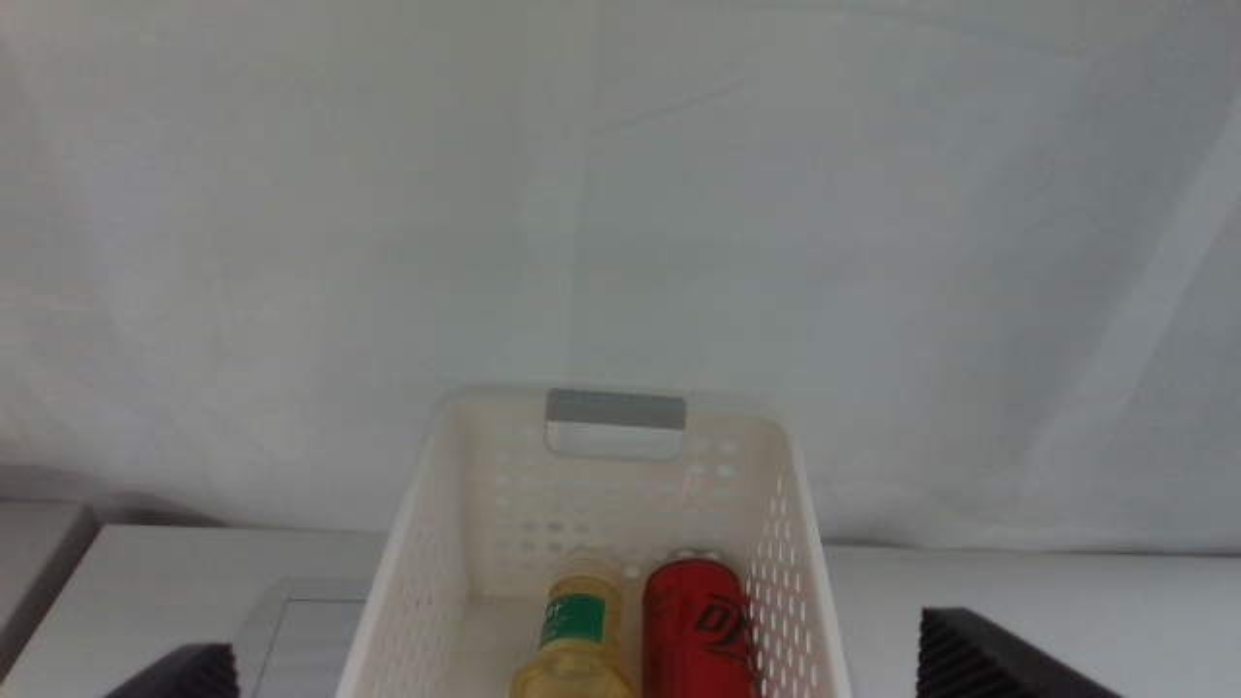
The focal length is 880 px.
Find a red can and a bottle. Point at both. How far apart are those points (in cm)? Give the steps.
Red can: pixel (695, 627), depth ≈ 44.3 cm
Bottle: pixel (588, 636), depth ≈ 44.0 cm
Gap in the image plane ≈ 5.4 cm
Depth gap = 44.3 - 44.0 = 0.3 cm
Distance = √(gap in the image plane² + depth gap²) = √(5.4² + 0.3²) = 5.4 cm
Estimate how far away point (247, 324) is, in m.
0.48
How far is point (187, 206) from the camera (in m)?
0.43
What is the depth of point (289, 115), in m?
0.40
